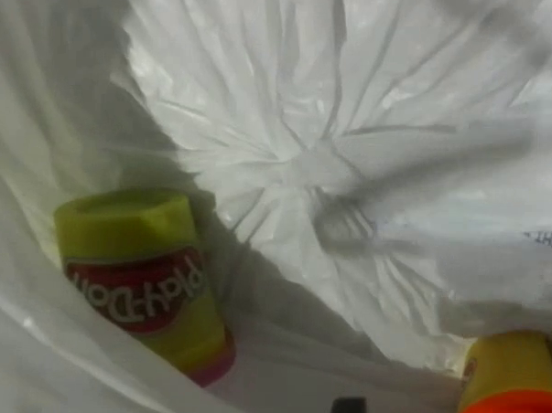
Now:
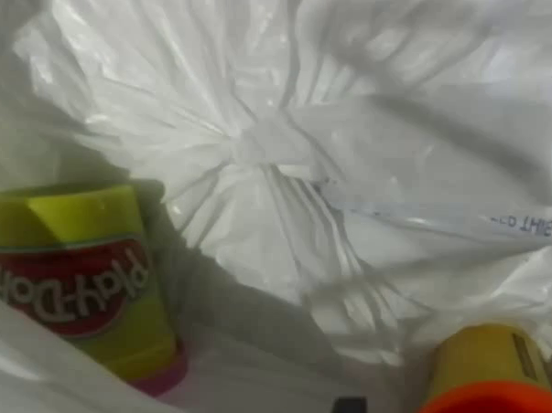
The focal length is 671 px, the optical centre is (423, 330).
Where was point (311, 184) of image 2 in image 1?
[350, 200]
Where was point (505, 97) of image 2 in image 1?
[525, 132]
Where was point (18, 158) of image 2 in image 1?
[83, 167]
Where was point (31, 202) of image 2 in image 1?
[104, 219]
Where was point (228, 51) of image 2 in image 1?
[277, 82]
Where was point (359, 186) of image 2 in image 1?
[390, 204]
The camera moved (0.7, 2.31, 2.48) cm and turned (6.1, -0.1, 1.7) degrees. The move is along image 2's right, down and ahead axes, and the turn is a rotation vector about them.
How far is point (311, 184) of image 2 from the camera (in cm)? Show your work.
Same point in image 1: (350, 200)
Lens distortion: small
Corrected for the turn = (350, 200) rotated by (-6.1, 0.1, -1.7) degrees = (350, 275)
Shift in y = 275 - 184 = 91 px
Pixels from centre = 275 - 330 = -55 px
Depth = (focal length · move down - pixels from centre · move ahead) / shift = (671 · 2.31 - (-55) · 2.48) / 91 = (1550.01 - (-136.4)) / 91 = 1686.41 / 91 = 18.5 cm
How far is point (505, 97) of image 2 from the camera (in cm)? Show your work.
Same point in image 1: (525, 132)
Lens distortion: small
Corrected for the turn = (525, 132) rotated by (-6.1, 0.1, -1.7) degrees = (519, 205)
Shift in y = 205 - 97 = 108 px
Pixels from centre = 205 - 330 = -125 px
Depth = (focal length · move down - pixels from centre · move ahead) / shift = (671 · 2.31 - (-125) · 2.48) / 108 = (1550.01 - (-310)) / 108 = 1860.01 / 108 = 17.2 cm
